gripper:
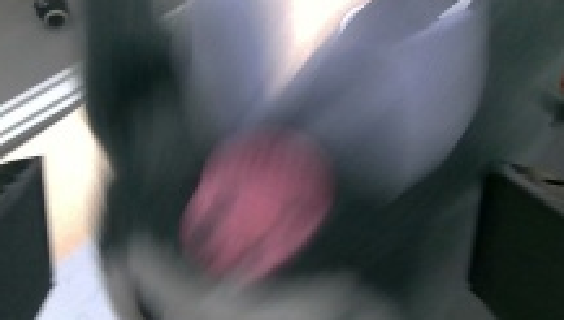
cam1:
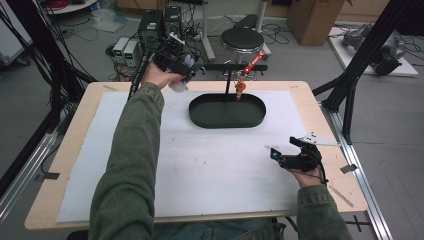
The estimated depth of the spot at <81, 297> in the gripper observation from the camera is 27.6 centimeters.
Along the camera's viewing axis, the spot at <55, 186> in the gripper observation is 31.8 centimeters out.
